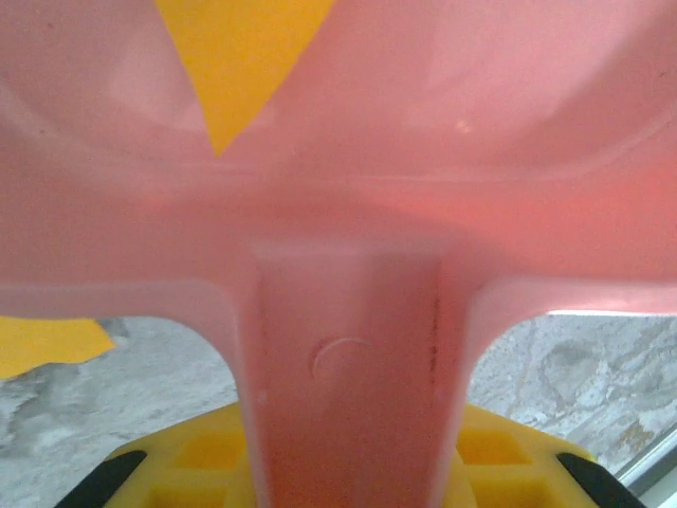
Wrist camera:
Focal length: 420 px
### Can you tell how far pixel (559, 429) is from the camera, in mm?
That's 215mm.

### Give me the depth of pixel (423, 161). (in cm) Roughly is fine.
Depth: 7cm.

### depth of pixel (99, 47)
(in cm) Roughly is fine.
I'd say 7cm.

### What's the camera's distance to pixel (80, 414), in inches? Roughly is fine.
I'd say 8in.

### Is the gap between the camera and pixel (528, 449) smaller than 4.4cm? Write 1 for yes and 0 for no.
0

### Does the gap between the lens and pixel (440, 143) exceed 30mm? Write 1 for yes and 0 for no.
1

